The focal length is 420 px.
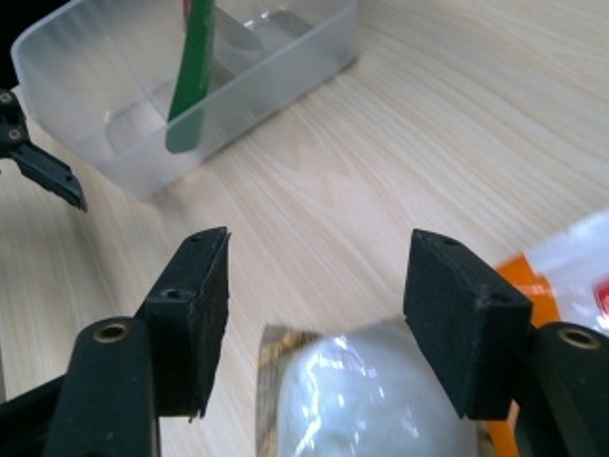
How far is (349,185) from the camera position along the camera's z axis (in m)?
0.270

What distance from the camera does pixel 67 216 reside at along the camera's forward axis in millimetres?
321

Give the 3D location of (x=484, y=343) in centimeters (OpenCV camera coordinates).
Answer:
(3.0, 1.9, 7.2)

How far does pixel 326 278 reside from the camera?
0.239 meters

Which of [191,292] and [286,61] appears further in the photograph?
[286,61]

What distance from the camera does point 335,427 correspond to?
158mm

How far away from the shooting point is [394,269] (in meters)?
0.232

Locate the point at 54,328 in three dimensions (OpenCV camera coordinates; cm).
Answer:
(-16.8, 6.7, 26.6)

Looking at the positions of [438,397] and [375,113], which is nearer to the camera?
[438,397]

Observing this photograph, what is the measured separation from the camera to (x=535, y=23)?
30.6 cm

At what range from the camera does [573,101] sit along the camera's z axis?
26.2 cm

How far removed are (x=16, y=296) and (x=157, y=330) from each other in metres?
0.290

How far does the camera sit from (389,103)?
0.300m

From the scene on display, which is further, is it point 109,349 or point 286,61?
point 286,61

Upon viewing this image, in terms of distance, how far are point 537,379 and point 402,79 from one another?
28.0 centimetres

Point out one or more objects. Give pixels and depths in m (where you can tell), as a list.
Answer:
- bun packet (351,400): 0.159 m
- clear plastic box (111,86)

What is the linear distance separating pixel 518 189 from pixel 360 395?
0.503 ft

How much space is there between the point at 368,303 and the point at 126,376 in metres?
0.180
